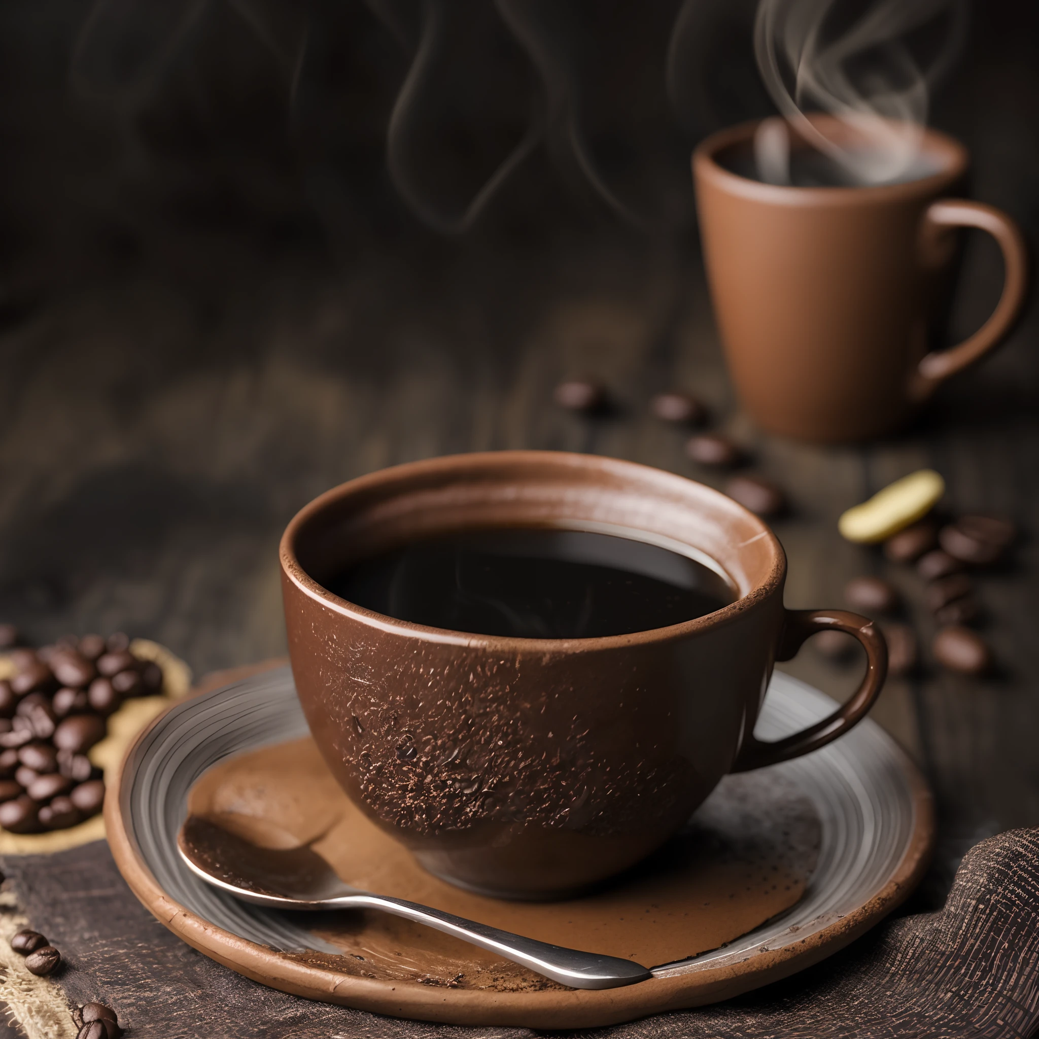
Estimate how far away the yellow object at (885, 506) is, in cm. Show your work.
Opposite edges: (844, 536), (942, 478)
True size parallel to the image plane ≈ 3.1 cm
Size in pixels = √((942 - 844)² + (536 - 478)²) = 114 px
Focal length ≈ 3900 px
Depth = focal length · true size / size in pixels = 3900 · 3.1 / 114 = 106.1 cm
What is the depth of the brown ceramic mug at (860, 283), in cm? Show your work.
Opposite edges: (709, 281), (1027, 281)
True size parallel to the image plane ≈ 8.8 cm
Size in pixels = 1027 - 709 = 318 px
Depth = focal length · true size / size in pixels = 3900 · 8.8 / 318 = 107.9 cm
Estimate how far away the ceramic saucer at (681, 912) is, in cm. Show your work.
Opposite edges: (105, 803), (916, 881)
True size parallel to the image plane ≈ 18.8 cm
Size in pixels = √((916 - 105)² + (881 - 803)²) = 815 px
Depth = focal length · true size / size in pixels = 3900 · 18.8 / 815 = 90.0 cm
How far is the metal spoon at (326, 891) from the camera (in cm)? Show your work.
Opposite edges: (181, 828), (619, 986)
True size parallel to the image plane ≈ 10.6 cm
Size in pixels = √((619 - 181)² + (986 - 828)²) = 466 px
Depth = focal length · true size / size in pixels = 3900 · 10.6 / 466 = 88.7 cm
